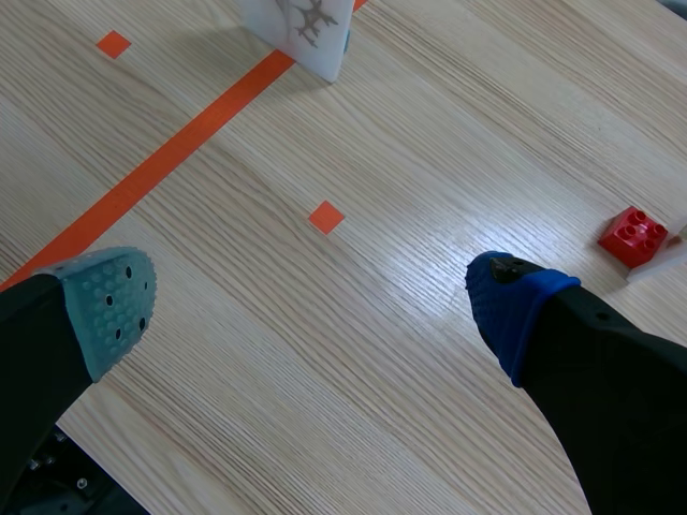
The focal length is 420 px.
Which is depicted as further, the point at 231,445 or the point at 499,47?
the point at 499,47

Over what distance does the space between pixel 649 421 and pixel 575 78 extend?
0.40 m

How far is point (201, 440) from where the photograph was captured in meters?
0.26

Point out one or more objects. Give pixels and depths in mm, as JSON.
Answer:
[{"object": "red brick", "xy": [632, 236], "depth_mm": 315}]

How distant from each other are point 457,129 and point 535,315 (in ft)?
0.95

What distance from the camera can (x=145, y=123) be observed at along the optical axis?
1.017 feet

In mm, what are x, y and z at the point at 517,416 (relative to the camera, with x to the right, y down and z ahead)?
(117, 112, 290)

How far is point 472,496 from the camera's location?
0.27 m

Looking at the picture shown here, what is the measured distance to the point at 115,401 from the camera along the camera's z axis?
0.842ft

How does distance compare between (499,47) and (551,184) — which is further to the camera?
(499,47)

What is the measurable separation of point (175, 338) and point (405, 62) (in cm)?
28.7

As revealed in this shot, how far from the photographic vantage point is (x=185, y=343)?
10.71 inches

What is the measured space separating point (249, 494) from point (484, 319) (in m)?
0.22

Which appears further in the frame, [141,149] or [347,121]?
[347,121]

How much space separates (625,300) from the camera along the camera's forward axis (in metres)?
0.33

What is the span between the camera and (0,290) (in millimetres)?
263

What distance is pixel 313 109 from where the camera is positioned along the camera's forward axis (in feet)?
1.10

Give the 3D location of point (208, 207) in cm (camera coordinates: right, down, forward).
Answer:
(-10.1, -3.4, 30.0)
